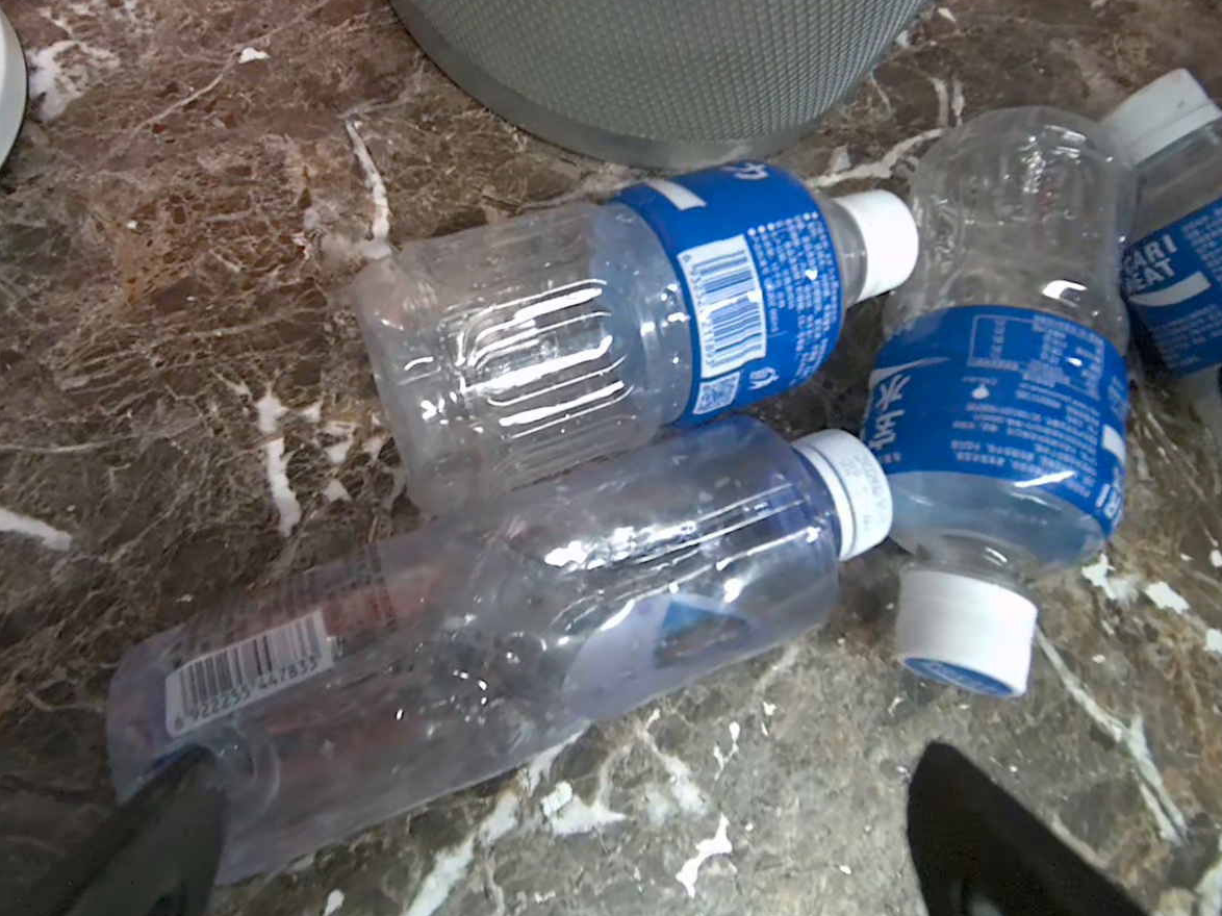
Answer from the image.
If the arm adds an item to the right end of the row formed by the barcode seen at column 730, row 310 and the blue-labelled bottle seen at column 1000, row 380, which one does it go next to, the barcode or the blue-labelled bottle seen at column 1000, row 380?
the blue-labelled bottle

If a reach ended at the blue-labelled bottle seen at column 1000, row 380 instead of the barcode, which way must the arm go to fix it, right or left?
left

